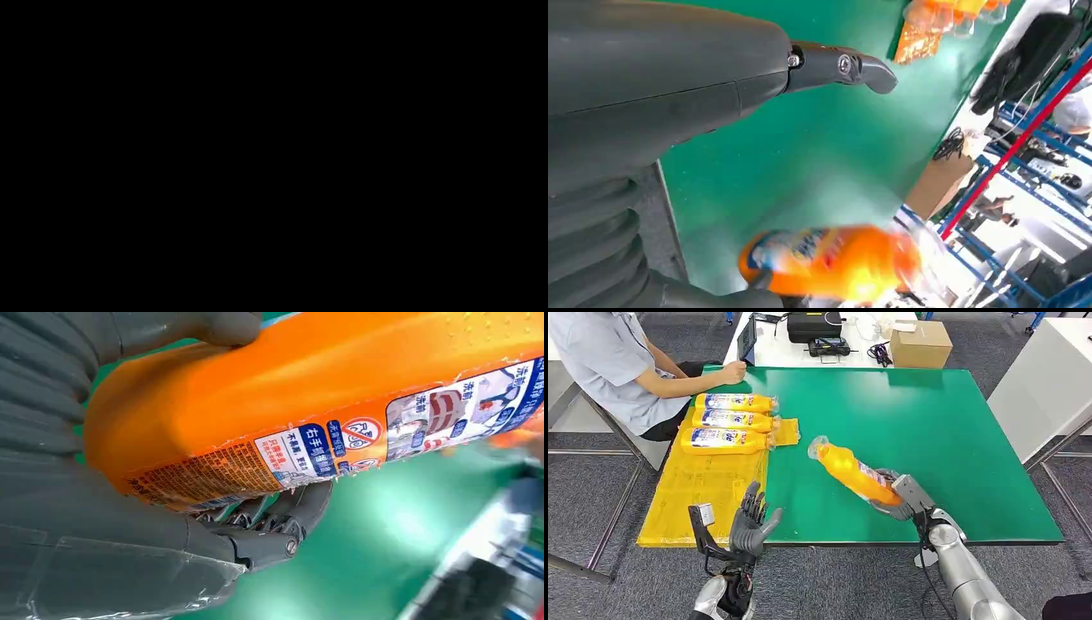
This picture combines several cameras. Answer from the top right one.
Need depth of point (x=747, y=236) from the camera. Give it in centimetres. The camera is 51.3 cm from point (x=747, y=236).
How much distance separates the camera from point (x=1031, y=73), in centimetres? It's 82.9 cm away.
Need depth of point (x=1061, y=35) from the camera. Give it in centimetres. 79.1 cm, roughly.
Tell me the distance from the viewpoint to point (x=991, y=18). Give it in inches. The depth is 18.5 in.
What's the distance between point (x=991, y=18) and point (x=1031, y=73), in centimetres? It comes to 49.8 cm.
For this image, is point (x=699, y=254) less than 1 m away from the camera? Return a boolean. true
